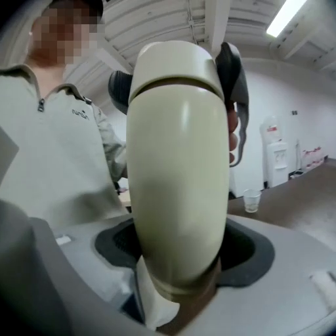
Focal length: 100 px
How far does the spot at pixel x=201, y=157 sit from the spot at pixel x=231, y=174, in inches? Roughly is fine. Around 66 inches.
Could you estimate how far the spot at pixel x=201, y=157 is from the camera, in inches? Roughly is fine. Around 2 inches.
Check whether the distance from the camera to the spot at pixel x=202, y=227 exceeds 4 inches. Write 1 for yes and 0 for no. 0
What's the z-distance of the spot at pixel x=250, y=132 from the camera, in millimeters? Around 1118 millimeters.
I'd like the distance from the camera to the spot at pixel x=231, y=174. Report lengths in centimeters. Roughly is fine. Around 140 centimeters.
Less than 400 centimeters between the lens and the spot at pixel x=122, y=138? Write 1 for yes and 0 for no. 1
